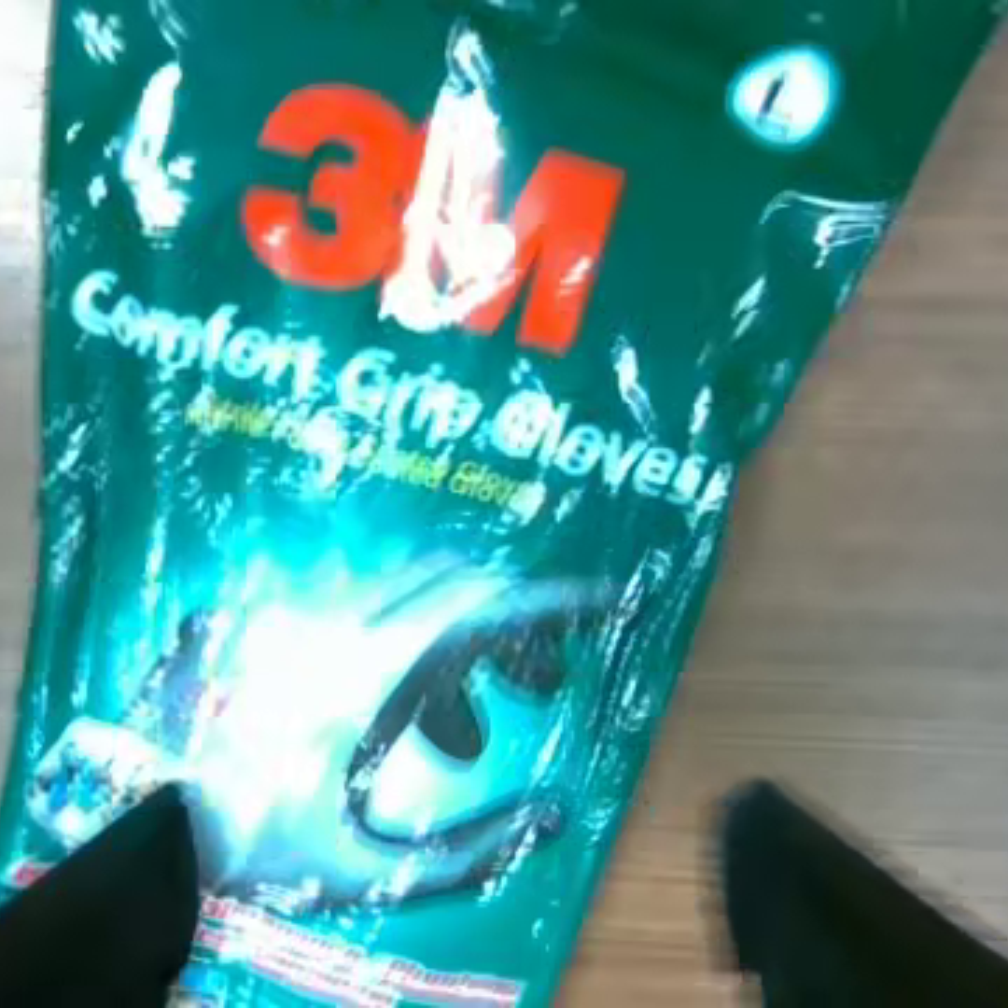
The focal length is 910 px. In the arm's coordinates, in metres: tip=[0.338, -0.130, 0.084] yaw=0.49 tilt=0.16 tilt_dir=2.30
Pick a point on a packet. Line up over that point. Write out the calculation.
Packet: at (466, 236)
Spot straight below the gripper: (485, 558)
Error right in the image ≈ -0.004 m
Error up in the image ≈ 0.059 m
Image right, in the arm's axes = (cos(yaw), sin(yaw)) = (cos(0.49), sin(0.49)) = (0.882, 0.471)
Image up, in the arm's axes = (-sin(yaw), cos(yaw)) = (-0.471, 0.882)
Move = error right · image right + error up · image up = -0.004 · (0.882, 0.471) + 0.059 · (-0.471, 0.882) = (-0.031, 0.050) m
Target = tip + move = (0.338, -0.130) + (-0.031, 0.050) = (0.307, -0.080) m
Distance to move = √((-0.031)² + 0.050²) = 0.059 m
Lined up before moving (within 0.02 m)? 0.059 ≥ 0.02, so no
